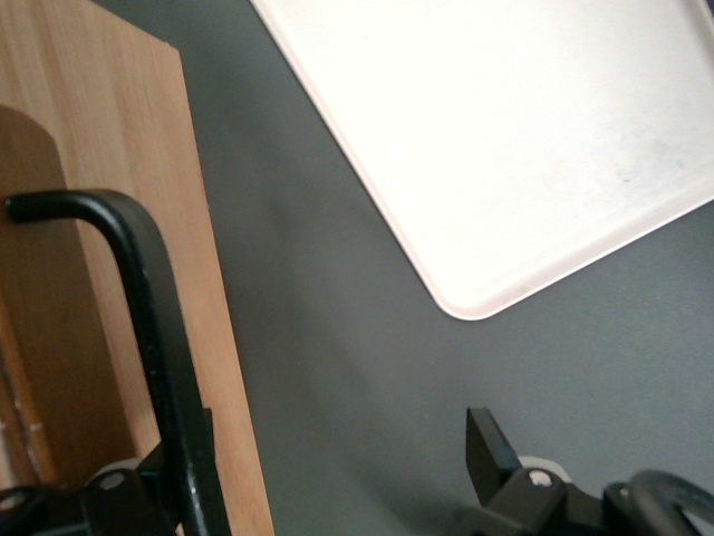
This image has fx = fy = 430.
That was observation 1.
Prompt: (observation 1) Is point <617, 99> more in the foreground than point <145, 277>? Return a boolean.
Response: False

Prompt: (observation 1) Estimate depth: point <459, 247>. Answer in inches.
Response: 14.4 inches

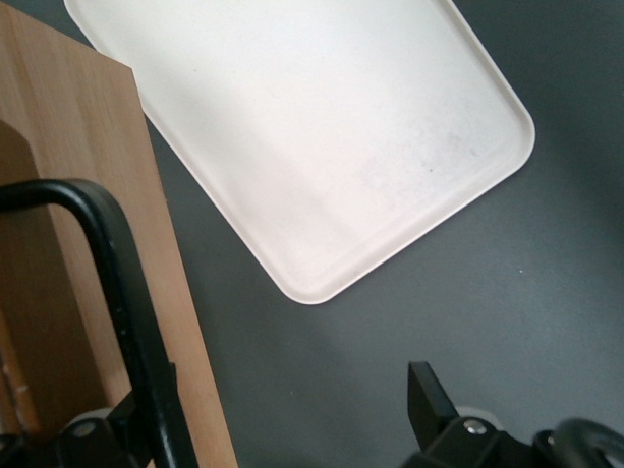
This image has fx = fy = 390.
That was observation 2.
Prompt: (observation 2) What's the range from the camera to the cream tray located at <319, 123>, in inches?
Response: 14.1 inches

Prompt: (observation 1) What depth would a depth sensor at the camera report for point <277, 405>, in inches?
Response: 16.7 inches

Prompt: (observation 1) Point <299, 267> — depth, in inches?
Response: 15.3 inches

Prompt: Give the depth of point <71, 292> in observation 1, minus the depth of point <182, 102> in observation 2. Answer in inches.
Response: -9.5 inches

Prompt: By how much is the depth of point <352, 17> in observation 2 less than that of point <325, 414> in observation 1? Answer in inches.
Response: 3.2 inches

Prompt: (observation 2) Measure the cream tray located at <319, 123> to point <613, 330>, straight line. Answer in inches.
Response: 13.2 inches

